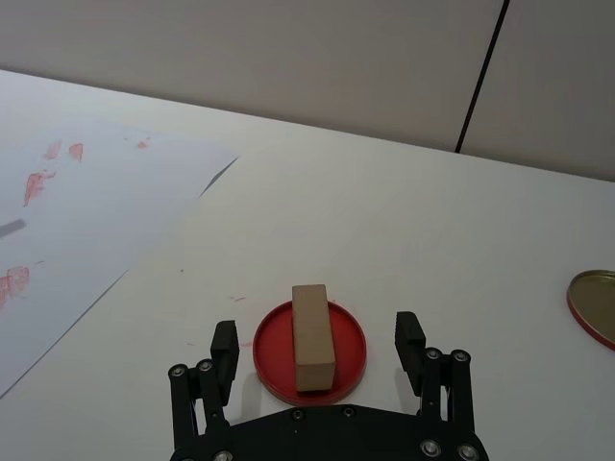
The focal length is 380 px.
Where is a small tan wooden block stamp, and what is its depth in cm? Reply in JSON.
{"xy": [313, 336], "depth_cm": 19.1}
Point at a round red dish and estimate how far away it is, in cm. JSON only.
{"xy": [274, 352], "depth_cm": 21.5}
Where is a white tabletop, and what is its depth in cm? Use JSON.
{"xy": [385, 211], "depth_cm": 31.4}
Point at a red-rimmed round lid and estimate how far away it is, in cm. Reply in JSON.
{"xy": [592, 308], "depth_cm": 23.8}
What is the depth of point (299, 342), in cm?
18.8
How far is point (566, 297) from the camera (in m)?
0.248
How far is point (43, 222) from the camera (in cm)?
29.7
